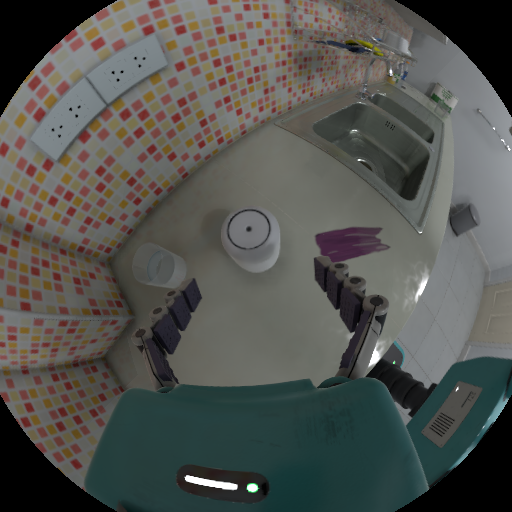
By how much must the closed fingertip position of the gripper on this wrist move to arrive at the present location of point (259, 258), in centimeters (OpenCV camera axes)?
(0.5, -1.9, 6.5)

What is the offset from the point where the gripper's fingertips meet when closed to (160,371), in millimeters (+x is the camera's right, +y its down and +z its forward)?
(-41, 28, -91)

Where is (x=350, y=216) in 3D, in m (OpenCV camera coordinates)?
(0.195, -0.081, 0.319)

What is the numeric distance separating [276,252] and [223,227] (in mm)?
80

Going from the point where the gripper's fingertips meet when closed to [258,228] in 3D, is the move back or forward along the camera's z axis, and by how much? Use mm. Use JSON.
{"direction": "forward", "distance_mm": 64}

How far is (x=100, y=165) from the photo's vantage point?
0.642 ft

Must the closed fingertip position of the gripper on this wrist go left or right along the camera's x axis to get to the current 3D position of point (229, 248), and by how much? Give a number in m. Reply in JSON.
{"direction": "left", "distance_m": 0.031}

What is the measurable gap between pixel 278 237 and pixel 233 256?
0.200 feet

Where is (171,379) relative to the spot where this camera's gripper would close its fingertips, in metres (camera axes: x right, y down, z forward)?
(-0.038, 0.034, -0.088)

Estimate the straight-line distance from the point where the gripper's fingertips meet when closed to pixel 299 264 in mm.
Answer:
178

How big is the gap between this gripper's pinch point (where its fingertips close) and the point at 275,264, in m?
0.169

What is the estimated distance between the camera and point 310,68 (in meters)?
0.299

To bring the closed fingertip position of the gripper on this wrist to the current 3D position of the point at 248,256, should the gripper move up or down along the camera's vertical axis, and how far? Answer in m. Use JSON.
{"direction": "up", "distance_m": 0.022}

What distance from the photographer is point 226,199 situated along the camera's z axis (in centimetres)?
35.7

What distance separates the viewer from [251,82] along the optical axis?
0.269 m

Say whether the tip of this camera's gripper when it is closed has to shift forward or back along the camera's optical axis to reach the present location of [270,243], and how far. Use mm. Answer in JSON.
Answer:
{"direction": "forward", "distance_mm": 60}

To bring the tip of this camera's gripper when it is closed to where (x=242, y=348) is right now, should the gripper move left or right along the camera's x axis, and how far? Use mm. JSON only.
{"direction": "left", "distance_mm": 23}

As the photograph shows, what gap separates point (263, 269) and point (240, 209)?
10.4 centimetres

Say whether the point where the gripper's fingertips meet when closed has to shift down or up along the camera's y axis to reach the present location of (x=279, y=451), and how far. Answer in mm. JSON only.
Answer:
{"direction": "down", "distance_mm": 17}

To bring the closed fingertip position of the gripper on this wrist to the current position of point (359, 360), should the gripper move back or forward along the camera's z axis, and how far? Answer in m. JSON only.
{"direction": "back", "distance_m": 0.097}
